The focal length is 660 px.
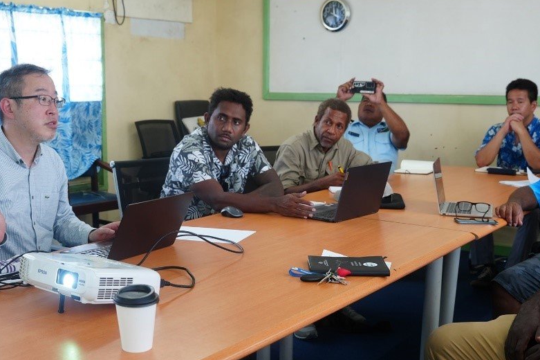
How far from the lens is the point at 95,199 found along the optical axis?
5123 millimetres

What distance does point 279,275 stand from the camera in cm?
195

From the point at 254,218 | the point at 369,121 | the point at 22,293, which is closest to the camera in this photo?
the point at 22,293

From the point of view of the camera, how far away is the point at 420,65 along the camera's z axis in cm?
572

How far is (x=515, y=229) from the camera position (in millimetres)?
5227

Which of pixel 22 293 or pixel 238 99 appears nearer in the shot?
pixel 22 293

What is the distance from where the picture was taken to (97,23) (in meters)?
5.84

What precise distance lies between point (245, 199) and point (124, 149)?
11.5 ft

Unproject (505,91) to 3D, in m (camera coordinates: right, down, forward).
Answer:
(1.87, -0.70, 5.37)

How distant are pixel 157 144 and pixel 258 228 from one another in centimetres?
383

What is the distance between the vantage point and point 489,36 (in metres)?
5.38

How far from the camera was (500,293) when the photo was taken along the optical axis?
9.45ft

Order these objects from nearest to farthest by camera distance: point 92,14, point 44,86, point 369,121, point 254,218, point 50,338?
1. point 50,338
2. point 44,86
3. point 254,218
4. point 369,121
5. point 92,14

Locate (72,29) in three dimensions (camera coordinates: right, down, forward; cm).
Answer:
(-168, -128, 563)

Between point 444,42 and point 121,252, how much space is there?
429 cm

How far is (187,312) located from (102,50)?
4708 millimetres

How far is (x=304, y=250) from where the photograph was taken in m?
2.25

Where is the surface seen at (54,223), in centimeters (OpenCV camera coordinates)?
(-82, 17, 251)

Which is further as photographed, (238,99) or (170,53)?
(170,53)

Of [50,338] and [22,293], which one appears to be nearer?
[50,338]

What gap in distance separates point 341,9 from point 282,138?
4.44ft

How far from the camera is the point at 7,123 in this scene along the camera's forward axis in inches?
92.8

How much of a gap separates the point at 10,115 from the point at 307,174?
80.0 inches
